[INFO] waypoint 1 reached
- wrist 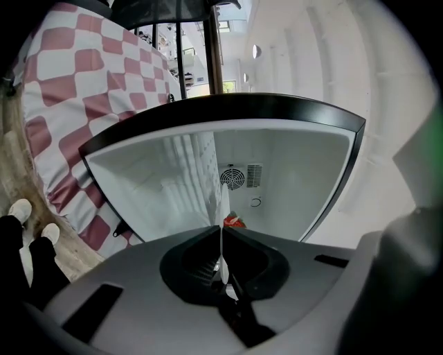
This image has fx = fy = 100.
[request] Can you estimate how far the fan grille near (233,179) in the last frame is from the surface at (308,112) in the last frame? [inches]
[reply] Roughly 11.3 inches.
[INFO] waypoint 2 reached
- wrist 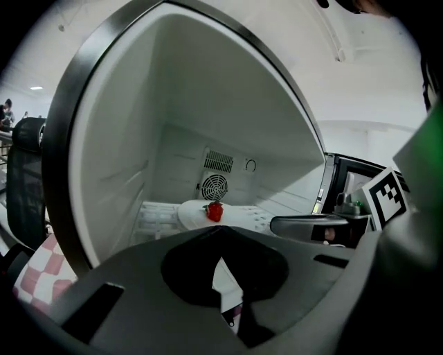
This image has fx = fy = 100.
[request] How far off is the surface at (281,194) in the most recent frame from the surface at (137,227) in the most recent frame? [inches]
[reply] Just about 14.3 inches.
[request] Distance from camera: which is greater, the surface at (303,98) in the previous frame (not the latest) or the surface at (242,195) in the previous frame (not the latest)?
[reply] Farther: the surface at (242,195) in the previous frame (not the latest)
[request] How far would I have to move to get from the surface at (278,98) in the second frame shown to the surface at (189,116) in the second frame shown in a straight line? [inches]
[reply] 5.7 inches or so.
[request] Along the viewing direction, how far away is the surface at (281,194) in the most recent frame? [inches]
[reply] I'd estimate 11.9 inches.
